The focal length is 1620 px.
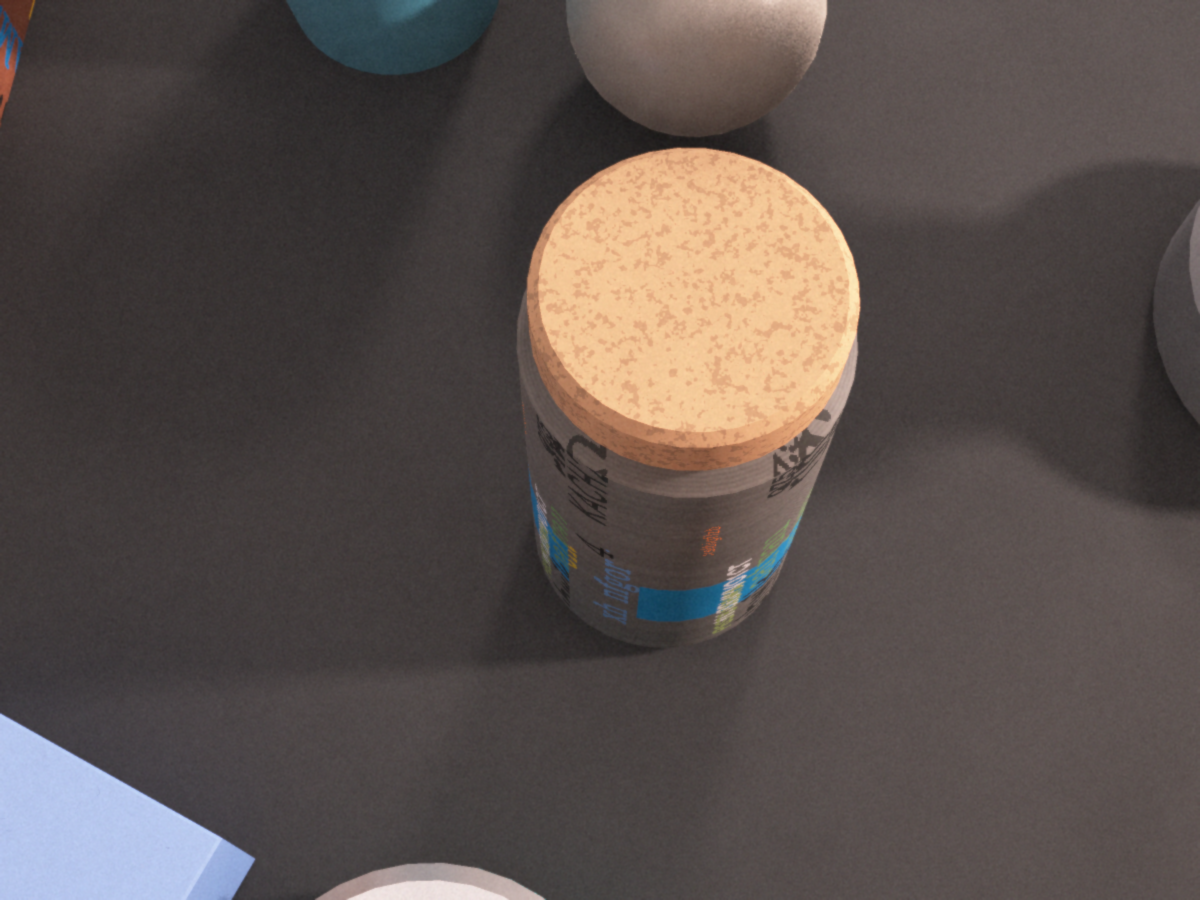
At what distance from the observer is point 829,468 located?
406 mm

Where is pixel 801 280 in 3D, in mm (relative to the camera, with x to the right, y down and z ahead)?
(34, -29, 275)

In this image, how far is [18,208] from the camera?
1.414 ft

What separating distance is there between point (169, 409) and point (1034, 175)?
23.7 centimetres

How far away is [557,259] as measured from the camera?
27.6 cm

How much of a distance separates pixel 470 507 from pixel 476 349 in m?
0.043

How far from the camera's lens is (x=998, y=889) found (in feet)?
1.215

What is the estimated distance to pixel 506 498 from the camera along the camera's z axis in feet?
1.322

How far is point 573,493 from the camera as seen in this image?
0.998ft

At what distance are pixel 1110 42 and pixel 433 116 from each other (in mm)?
190

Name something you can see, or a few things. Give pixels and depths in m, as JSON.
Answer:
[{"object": "jar", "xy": [680, 387], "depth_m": 0.268}]

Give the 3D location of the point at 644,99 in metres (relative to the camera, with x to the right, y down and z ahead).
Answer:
(0.011, -0.087, 0.402)

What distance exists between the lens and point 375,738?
38.1 centimetres

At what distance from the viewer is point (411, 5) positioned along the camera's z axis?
41.1 centimetres

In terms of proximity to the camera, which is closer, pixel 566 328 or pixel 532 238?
pixel 566 328

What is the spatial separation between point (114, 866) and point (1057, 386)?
25.4cm

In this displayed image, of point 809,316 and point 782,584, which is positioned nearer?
point 809,316

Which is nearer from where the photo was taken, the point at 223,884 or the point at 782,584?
the point at 223,884
